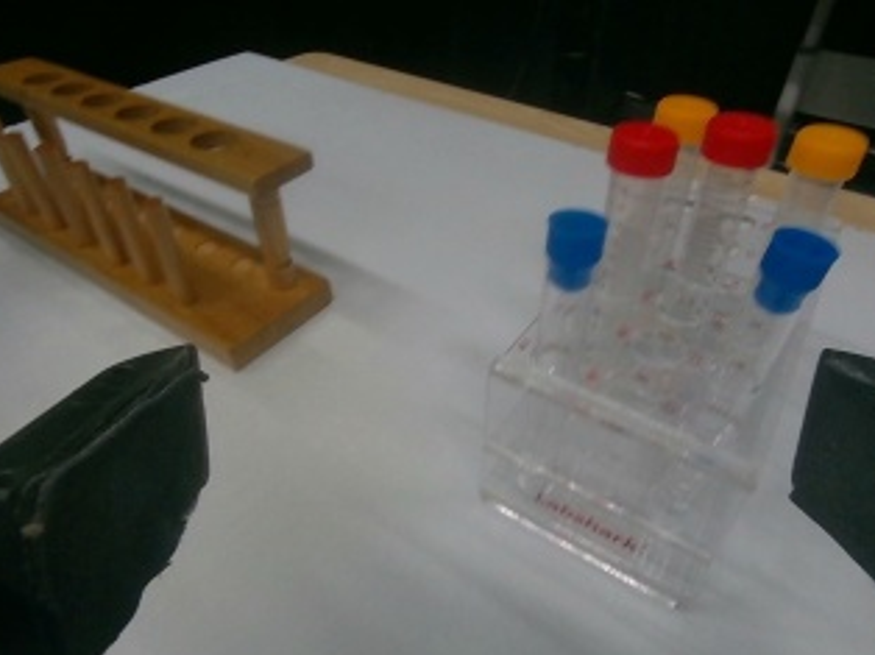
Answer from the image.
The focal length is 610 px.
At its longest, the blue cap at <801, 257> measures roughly 1 inch.
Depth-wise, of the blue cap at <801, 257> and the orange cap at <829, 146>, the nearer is the blue cap.
